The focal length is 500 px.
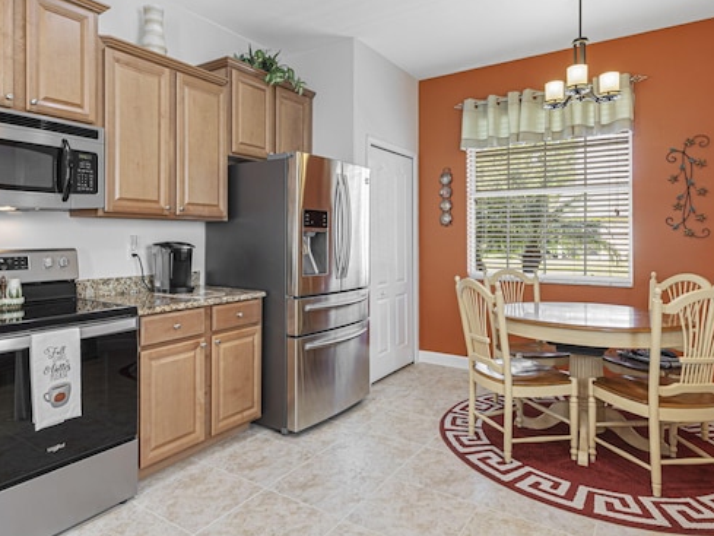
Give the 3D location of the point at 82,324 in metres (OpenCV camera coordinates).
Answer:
(-1.19, 0.25, 2.07)

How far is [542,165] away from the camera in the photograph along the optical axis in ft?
14.6

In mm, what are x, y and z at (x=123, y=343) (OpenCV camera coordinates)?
(-1095, 354, 2268)

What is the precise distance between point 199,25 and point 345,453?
10.1ft

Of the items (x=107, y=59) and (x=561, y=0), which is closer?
(x=107, y=59)

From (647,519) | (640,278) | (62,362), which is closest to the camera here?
(62,362)

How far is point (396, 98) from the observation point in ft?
14.9

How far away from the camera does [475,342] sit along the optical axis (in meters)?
3.17

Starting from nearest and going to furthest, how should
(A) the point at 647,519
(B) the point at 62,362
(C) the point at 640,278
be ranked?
(B) the point at 62,362 → (A) the point at 647,519 → (C) the point at 640,278

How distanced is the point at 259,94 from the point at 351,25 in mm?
886

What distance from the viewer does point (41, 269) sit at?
2479mm

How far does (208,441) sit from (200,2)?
2.85m

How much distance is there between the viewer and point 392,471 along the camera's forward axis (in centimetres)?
280

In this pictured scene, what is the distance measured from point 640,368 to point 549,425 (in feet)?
2.18

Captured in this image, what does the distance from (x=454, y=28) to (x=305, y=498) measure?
337 cm

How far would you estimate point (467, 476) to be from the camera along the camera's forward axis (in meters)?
2.77

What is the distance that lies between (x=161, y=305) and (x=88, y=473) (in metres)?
0.82

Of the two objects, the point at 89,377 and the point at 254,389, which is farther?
the point at 254,389

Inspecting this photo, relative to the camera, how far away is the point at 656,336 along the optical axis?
2.52 metres

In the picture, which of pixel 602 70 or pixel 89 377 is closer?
pixel 89 377

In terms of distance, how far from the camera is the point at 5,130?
6.71 ft

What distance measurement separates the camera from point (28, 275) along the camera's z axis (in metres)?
2.42

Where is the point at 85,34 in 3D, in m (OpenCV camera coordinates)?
(-1.36, -1.17, 2.32)
